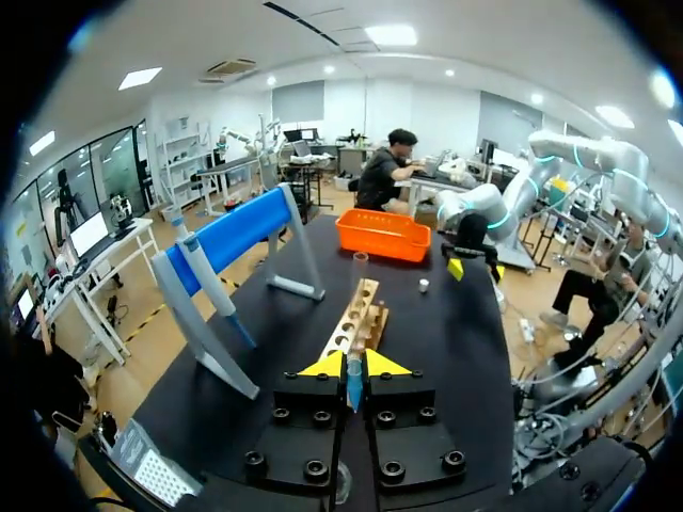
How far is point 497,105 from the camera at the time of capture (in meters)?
3.37

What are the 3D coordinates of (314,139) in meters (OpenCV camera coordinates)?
(-0.953, -3.189, 4.958)

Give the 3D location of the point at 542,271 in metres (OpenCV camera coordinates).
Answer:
(2.242, 0.052, 1.982)

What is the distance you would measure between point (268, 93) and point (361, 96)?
8.834ft

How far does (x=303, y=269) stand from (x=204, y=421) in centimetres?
47.8

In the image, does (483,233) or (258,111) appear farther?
(258,111)

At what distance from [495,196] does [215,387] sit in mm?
814

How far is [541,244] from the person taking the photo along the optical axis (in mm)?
2583

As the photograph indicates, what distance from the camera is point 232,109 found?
3.82 m

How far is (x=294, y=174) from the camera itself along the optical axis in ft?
10.43

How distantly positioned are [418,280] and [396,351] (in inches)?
9.87

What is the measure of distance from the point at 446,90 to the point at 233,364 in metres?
5.73

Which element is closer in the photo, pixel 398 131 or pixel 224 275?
pixel 398 131

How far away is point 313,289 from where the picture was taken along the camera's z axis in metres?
0.55

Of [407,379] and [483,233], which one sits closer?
[407,379]

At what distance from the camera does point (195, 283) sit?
246mm

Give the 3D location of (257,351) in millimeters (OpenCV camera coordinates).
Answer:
(-192, 171, 409)

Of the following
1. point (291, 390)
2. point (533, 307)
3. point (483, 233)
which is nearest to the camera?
point (291, 390)

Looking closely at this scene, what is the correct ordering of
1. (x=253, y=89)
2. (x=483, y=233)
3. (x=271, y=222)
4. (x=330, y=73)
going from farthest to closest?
(x=253, y=89), (x=330, y=73), (x=483, y=233), (x=271, y=222)

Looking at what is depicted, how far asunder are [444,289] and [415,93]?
17.283 ft

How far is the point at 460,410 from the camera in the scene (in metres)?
0.31

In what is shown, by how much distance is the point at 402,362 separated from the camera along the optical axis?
1.321 feet

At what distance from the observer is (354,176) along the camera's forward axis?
3.84m
